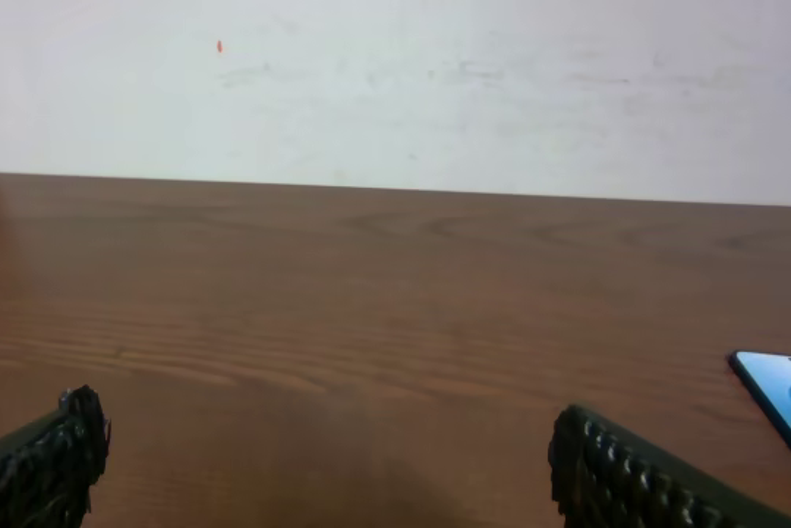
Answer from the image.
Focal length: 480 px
Left or right of the claw is the phone located at [762, 368]?
[A] left
[B] right
B
Given the gripper's current pointing direction, how far ahead of the fingertips is the phone located at [762, 368]?
[A] 0.346 m
[B] 0.189 m
[C] 1.156 m
[D] 0.632 m
B
